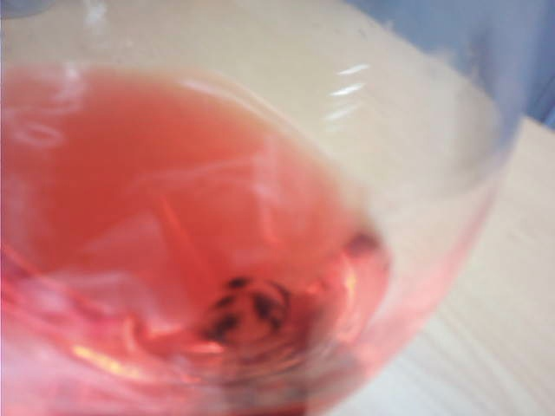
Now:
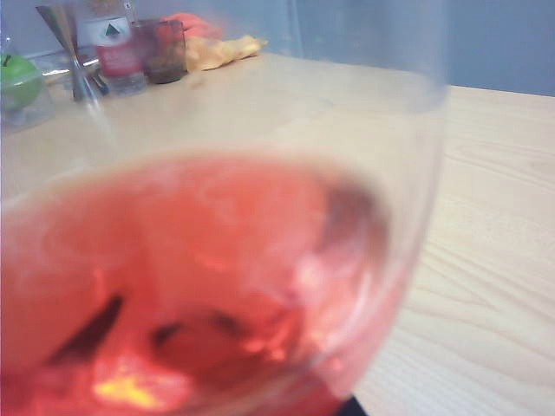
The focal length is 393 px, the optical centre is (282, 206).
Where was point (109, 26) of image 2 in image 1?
out of view
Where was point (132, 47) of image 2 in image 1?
out of view
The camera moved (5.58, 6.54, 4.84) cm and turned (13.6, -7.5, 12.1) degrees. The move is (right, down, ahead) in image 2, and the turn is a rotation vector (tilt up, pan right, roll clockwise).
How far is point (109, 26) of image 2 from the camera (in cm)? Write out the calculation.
Match in image 1: out of view, so can't triangulate
Depth by eye ≈ 64.4 cm
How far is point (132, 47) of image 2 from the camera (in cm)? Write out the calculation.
Match in image 1: out of view, so can't triangulate
Depth by eye ≈ 68.2 cm
